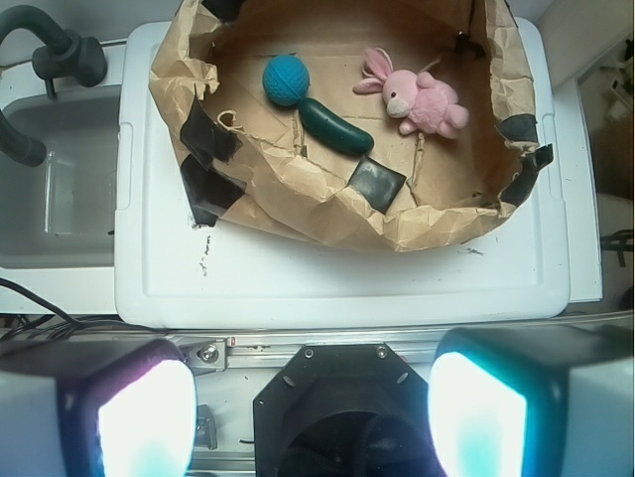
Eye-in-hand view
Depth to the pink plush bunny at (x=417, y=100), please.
0.268 metres.
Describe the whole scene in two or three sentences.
An open, crumpled brown paper container patched with black tape sits on a white plastic surface. Inside it are a pink plush bunny, a textured blue ball and a dark green, elongated rounded object. A grey sink and faucet are to the left, and the robot's gripper is at the bottom of the view.
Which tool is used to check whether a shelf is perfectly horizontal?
A spirit level
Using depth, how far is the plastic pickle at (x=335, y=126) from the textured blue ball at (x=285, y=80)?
0.056 metres.
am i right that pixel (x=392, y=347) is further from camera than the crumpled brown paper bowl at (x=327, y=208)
Yes.
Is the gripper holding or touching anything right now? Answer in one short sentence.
No, the gripper is empty and isn't touching any object.
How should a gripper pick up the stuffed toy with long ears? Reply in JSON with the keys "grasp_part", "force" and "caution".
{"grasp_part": "body", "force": "gentle", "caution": "avoid pulling on the ears"}
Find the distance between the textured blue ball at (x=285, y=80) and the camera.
0.264 metres.
